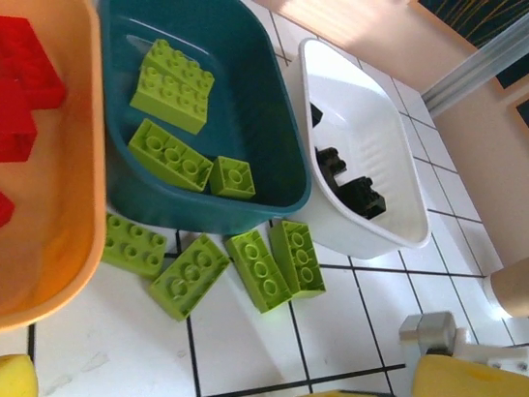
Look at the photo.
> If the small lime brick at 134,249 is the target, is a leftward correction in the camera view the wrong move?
no
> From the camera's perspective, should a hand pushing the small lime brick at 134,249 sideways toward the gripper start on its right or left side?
left
